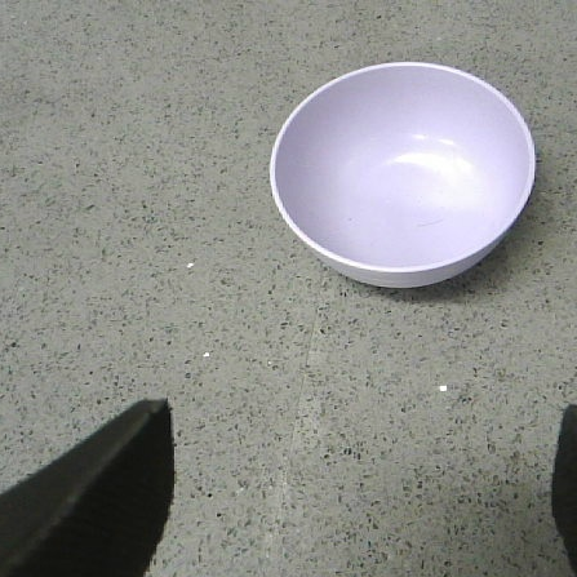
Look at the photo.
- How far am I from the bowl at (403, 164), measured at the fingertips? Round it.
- The fingertips are 27 cm from the bowl at (403, 164).
